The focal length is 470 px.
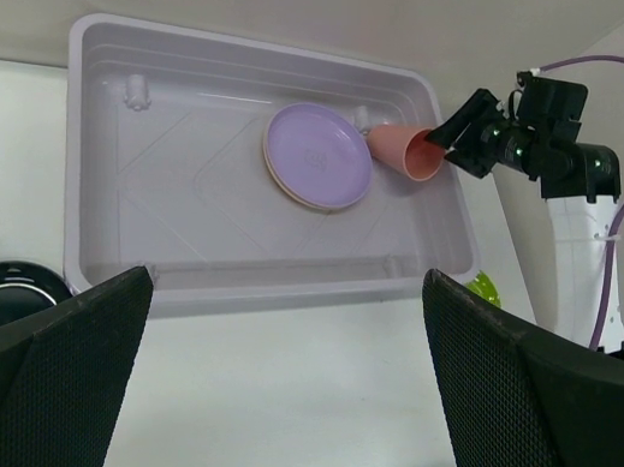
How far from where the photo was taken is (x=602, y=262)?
1.751 ft

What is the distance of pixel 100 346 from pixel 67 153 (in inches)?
19.36

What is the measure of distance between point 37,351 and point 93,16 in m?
0.64

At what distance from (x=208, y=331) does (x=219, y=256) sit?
10.9 cm

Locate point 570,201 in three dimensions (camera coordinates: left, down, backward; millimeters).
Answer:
(-295, -37, -541)

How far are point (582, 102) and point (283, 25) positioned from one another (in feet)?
1.37

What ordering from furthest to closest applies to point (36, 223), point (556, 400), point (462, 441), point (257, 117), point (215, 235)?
point (257, 117) → point (215, 235) → point (36, 223) → point (462, 441) → point (556, 400)

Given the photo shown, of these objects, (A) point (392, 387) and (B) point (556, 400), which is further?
(A) point (392, 387)

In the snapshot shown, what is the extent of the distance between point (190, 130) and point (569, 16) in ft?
2.11

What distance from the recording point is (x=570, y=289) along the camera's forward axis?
54.8cm

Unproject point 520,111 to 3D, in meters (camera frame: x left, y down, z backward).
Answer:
(-0.262, -0.155, -0.593)

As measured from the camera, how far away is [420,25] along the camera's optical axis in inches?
29.07

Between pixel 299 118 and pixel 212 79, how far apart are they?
16.2 centimetres

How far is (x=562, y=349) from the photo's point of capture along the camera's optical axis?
0.281 ft

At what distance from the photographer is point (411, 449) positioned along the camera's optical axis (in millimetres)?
720

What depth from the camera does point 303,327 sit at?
0.71 meters

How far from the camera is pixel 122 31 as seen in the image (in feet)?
2.05

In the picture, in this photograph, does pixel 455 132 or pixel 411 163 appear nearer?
pixel 455 132

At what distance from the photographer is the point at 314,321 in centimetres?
72.0

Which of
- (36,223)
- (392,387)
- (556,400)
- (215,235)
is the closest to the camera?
(556,400)

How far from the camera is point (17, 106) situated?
0.63 meters

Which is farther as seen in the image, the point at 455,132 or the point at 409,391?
the point at 409,391

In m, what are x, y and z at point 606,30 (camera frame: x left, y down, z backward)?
(-0.513, -0.354, -0.816)
